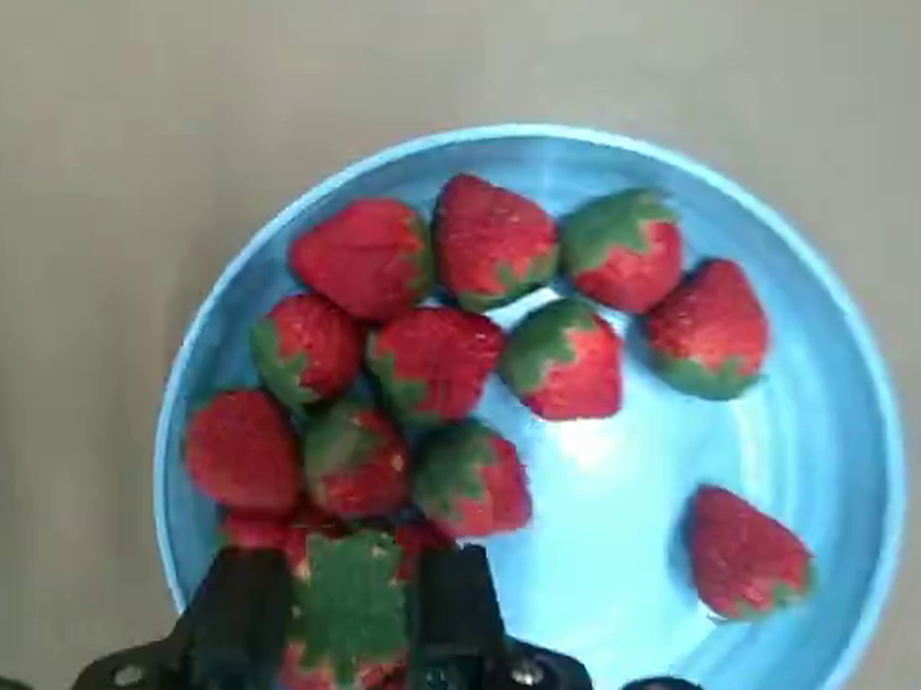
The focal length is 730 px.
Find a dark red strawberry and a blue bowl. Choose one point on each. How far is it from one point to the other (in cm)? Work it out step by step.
Dark red strawberry: pixel (367, 259), depth ≈ 18.4 cm
Blue bowl: pixel (590, 583), depth ≈ 21.7 cm
Gap across the image ≈ 11.3 cm
Depth gap = 21.7 - 18.4 = 3.3 cm
Distance = √(gap across the image² + depth gap²) = √(11.3² + 3.3²) = 11.8 cm
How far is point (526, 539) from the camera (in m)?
0.22
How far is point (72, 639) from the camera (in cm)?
23.5
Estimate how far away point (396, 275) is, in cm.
18.4
